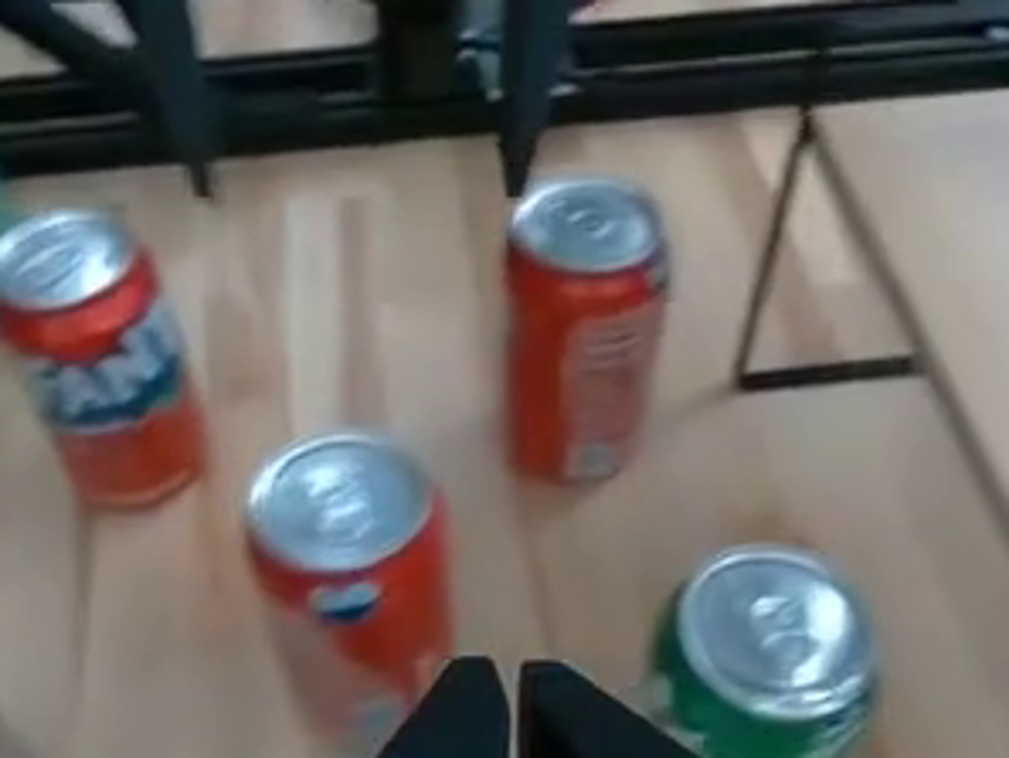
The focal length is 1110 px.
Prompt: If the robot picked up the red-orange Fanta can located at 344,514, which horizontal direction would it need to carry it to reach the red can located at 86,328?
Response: left

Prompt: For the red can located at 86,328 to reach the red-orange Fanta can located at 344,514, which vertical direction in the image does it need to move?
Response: down

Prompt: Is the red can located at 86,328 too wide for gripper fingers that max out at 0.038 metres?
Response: yes

